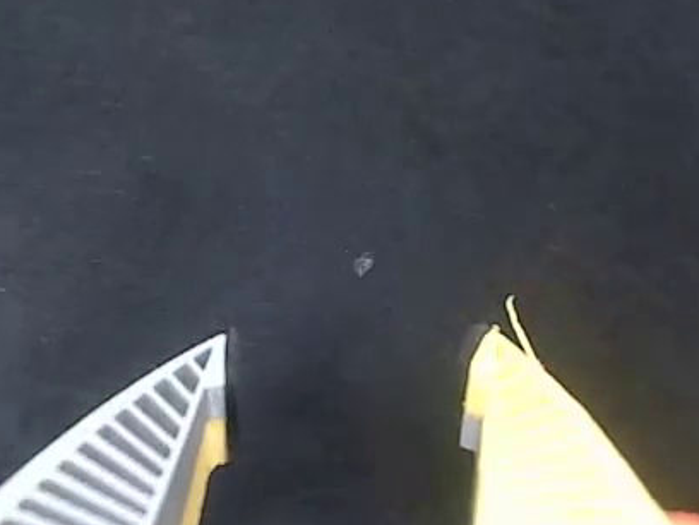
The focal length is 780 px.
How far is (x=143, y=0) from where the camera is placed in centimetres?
14.3

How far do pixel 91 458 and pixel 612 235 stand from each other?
0.362 feet

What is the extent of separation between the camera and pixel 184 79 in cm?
14.4

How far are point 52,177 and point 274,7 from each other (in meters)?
0.05

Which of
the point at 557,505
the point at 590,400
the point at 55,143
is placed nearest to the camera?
the point at 557,505

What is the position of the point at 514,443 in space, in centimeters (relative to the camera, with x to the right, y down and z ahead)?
(2.1, 2.4, 10.6)

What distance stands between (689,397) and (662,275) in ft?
0.08

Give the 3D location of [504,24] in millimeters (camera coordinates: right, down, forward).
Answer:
(31, -47, 158)

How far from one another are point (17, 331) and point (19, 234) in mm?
17

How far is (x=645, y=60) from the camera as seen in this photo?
165mm

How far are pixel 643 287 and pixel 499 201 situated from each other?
34mm

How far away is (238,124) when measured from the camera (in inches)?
5.74

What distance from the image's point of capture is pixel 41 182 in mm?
137

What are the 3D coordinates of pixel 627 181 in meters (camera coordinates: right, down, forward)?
(0.055, -0.016, 0.163)

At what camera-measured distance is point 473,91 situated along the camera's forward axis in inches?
6.16

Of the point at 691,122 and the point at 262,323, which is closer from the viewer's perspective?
the point at 262,323

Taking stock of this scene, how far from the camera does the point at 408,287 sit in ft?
0.50

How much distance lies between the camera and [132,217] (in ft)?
0.46

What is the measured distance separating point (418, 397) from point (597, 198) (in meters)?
0.05

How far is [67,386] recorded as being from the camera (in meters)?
0.14

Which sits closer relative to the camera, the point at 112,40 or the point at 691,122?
the point at 112,40

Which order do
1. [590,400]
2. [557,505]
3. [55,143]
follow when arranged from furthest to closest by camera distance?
1. [590,400]
2. [55,143]
3. [557,505]
